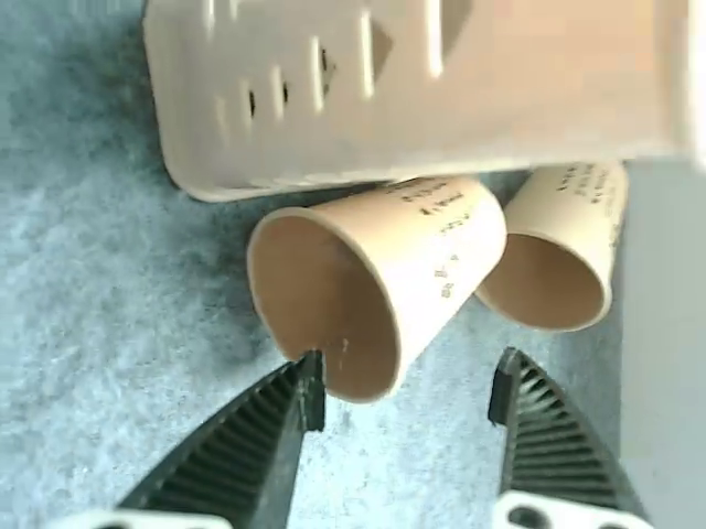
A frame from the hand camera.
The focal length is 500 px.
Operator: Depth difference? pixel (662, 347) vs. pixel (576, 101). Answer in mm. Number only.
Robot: 319
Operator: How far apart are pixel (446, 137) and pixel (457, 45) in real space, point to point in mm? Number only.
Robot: 15
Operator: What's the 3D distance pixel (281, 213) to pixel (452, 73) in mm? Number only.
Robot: 89
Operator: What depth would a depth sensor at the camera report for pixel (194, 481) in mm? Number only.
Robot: 82
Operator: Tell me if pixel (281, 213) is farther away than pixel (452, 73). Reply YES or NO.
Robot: YES.
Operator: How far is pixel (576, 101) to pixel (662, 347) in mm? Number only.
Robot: 388
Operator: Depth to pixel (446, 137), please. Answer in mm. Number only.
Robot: 89
